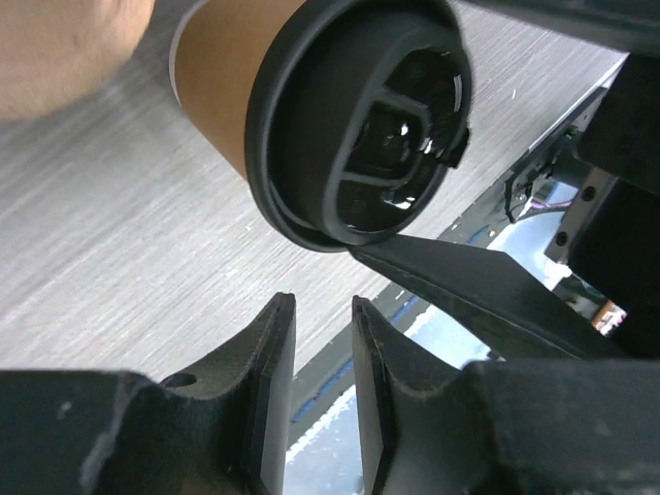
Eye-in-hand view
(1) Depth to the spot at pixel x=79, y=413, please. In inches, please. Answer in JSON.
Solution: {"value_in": 1.2}
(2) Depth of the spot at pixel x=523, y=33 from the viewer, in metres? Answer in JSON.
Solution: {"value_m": 0.330}
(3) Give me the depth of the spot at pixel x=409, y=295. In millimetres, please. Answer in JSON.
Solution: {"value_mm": 444}
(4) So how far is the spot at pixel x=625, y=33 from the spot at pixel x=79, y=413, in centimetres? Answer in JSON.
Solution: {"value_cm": 13.2}
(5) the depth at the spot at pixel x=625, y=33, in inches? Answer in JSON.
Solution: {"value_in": 3.9}
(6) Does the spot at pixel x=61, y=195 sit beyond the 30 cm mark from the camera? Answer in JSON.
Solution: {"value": false}
